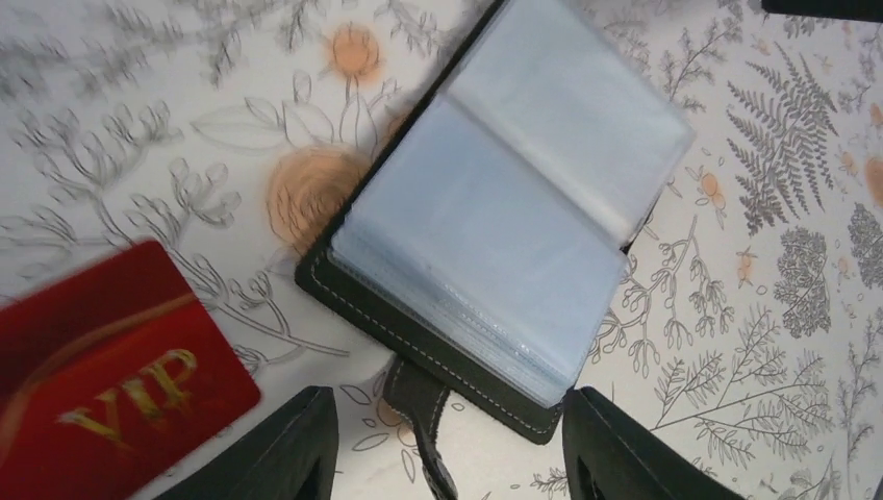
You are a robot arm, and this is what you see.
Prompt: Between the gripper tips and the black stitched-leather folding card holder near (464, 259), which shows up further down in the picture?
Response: The gripper tips.

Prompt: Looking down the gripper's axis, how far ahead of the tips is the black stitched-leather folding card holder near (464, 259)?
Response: 5.6 cm.

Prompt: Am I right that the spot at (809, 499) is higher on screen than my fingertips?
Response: No.

